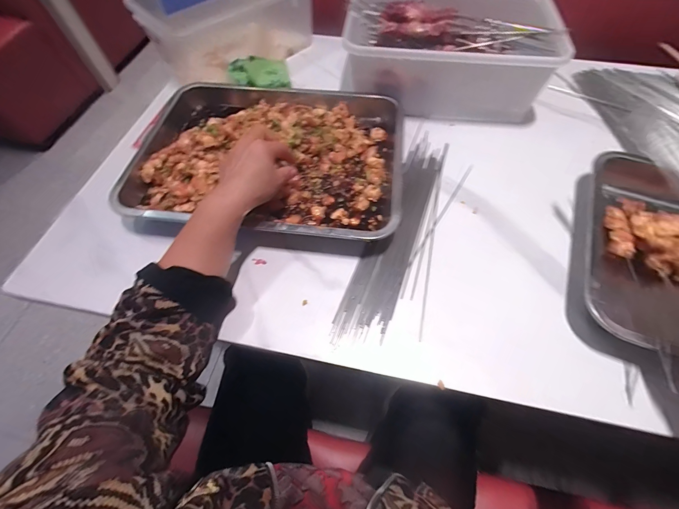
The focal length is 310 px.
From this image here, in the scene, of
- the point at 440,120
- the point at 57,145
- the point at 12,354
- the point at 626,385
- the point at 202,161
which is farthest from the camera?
the point at 57,145

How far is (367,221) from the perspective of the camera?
0.431 m

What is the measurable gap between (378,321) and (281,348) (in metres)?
0.118

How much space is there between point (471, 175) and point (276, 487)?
18.38 inches

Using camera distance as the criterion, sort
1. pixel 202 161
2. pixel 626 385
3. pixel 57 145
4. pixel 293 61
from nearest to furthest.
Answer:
pixel 626 385 → pixel 202 161 → pixel 293 61 → pixel 57 145

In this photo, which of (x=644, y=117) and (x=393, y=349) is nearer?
(x=393, y=349)

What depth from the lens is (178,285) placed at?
0.344 metres

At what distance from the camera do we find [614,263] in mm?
421

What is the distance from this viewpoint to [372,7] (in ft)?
1.831

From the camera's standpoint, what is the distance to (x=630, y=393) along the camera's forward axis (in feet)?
1.082

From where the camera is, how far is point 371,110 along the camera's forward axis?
0.602 m

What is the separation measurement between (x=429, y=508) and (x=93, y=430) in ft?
0.908

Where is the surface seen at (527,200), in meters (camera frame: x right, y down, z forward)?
(0.280, -0.081, 0.460)

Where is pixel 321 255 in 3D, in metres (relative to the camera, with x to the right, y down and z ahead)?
(-0.025, 0.001, 0.423)

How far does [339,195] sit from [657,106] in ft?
2.012

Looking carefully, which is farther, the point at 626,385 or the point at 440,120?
the point at 440,120

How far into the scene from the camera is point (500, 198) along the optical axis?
46.2cm

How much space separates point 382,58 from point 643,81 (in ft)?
1.700

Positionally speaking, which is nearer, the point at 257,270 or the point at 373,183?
the point at 257,270

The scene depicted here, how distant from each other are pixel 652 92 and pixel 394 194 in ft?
1.900

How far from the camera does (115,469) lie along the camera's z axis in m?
0.212

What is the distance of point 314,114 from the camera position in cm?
52.6

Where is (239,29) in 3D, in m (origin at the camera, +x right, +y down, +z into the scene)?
(-0.197, -0.443, 0.606)
